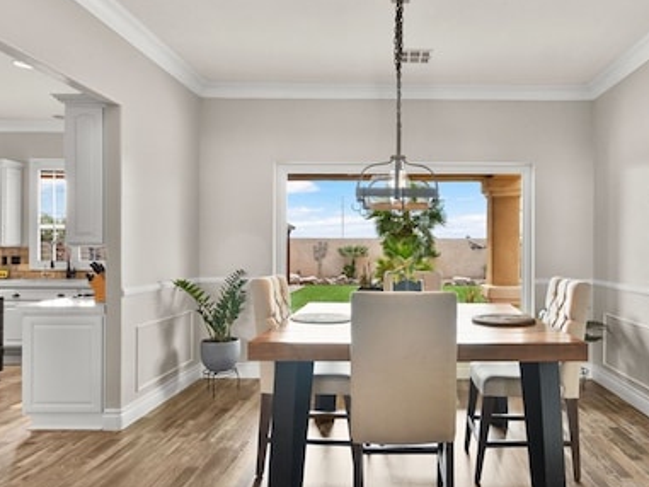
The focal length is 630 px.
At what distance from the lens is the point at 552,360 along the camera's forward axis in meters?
2.57

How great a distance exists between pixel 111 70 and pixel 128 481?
251 centimetres

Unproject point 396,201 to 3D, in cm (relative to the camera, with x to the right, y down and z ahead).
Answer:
(39, -23, 343)

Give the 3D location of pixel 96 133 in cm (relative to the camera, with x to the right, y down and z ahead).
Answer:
(-152, -74, 450)

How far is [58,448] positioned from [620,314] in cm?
414

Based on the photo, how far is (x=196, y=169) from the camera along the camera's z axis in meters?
6.02

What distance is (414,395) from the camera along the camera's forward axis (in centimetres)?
253

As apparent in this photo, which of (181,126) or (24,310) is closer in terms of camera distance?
(24,310)

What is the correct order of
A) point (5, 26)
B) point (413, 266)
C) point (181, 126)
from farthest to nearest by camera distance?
point (413, 266) > point (181, 126) > point (5, 26)

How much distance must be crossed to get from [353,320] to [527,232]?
377cm

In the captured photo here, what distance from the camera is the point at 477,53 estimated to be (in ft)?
15.7

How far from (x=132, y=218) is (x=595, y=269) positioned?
399cm

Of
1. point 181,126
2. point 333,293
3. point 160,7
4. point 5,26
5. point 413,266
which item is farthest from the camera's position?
point 333,293

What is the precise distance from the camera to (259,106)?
6.02m

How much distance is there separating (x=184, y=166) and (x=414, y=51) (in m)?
2.23

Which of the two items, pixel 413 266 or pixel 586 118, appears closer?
pixel 586 118

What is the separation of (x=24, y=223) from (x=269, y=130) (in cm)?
351

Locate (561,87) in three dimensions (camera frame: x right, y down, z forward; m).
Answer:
(2.19, -1.44, 5.65)

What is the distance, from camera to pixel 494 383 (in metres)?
3.15

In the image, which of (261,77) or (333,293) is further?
(333,293)

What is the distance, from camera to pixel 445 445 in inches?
101

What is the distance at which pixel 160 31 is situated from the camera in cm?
460

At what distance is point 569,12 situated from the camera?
388 cm
